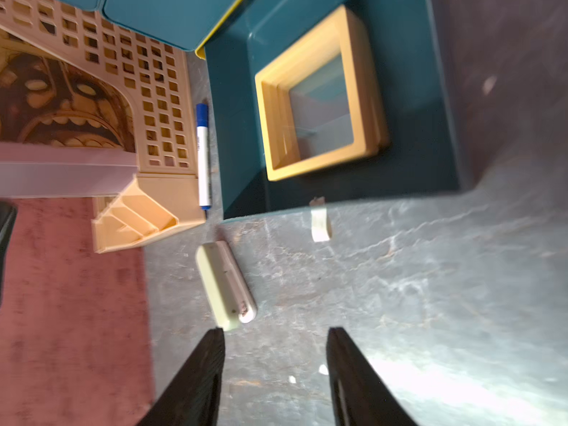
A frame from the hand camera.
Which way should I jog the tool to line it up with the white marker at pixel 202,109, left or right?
left
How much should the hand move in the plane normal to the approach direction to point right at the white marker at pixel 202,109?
left: 10.3 centimeters / up: 4.8 centimeters
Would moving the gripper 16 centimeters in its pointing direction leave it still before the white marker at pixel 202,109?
yes
